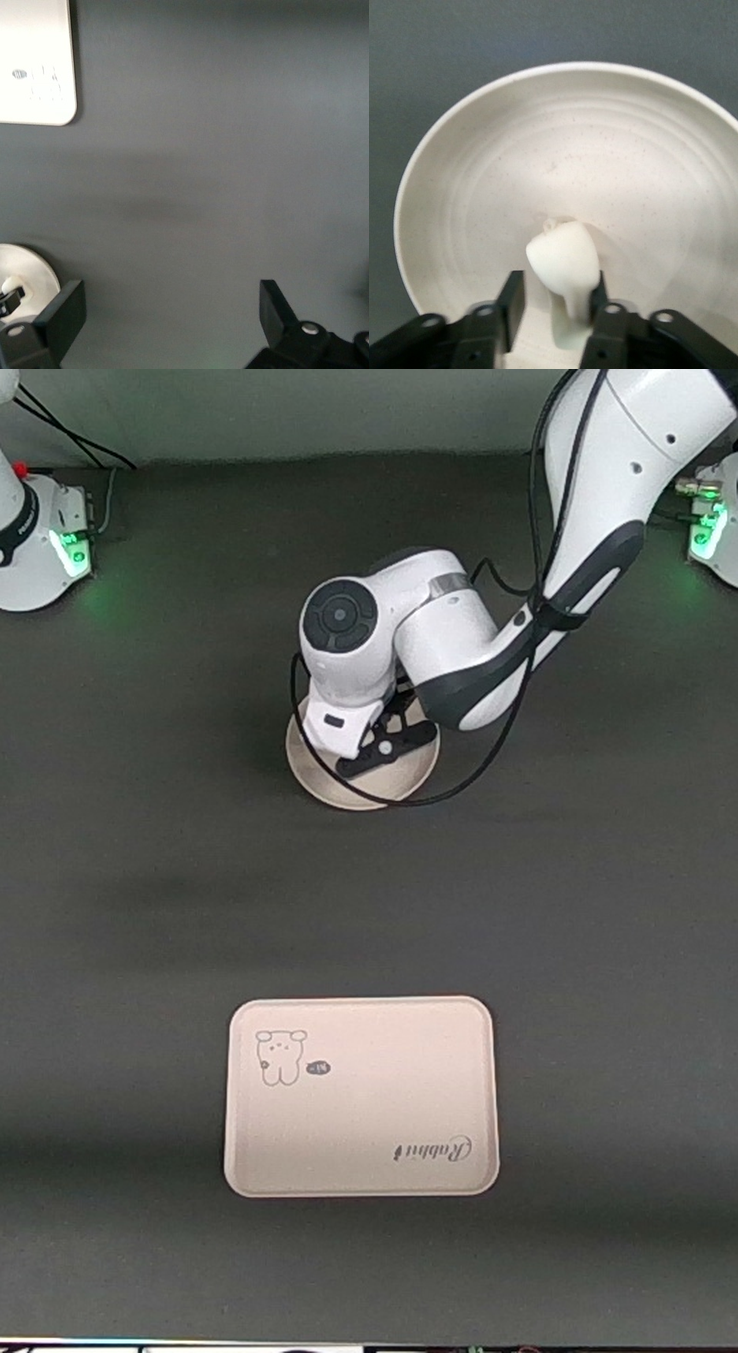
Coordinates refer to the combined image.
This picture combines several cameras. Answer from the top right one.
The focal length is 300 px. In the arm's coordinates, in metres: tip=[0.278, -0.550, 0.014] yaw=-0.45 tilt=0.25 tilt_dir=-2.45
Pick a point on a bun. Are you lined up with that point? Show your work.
Bun: pixel (562, 265)
Spot straight below the gripper: (557, 300)
Error right in the image ≈ 0.006 m
Error up in the image ≈ 0.029 m
Image right, in the arm's axes = (cos(yaw), sin(yaw)) = (cos(-0.45), sin(-0.45)) = (0.900, -0.435)
Image up, in the arm's axes = (-sin(yaw), cos(yaw)) = (0.435, 0.900)
Move = error right × image right + error up × image up = 0.006 × (0.900, -0.435) + 0.029 × (0.435, 0.900) = (0.018, 0.023) m
Target = tip + move = (0.278, -0.550) + (0.018, 0.023) = (0.296, -0.527) m
Length of the move = √(0.018² + 0.023²) = 0.029 m
Lined up (within 0.02 m)? 0.029 ≥ 0.02, so no
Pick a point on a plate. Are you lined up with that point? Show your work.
Plate: pixel (673, 193)
Spot straight below the gripper: (557, 300)
Error right in the image ≈ 0.062 m
Error up in the image ≈ 0.056 m
Image right, in the arm's axes = (cos(yaw), sin(yaw)) = (cos(-0.45), sin(-0.45)) = (0.900, -0.435)
Image up, in the arm's axes = (-sin(yaw), cos(yaw)) = (0.435, 0.900)
Move = error right × image right + error up × image up = 0.062 × (0.900, -0.435) + 0.056 × (0.435, 0.900) = (0.080, 0.023) m
Target = tip + move = (0.278, -0.550) + (0.080, 0.023) = (0.358, -0.527) m
Length of the move = √(0.080² + 0.023²) = 0.083 m
Lined up (within 0.02 m)? 0.083 ≥ 0.02, so no
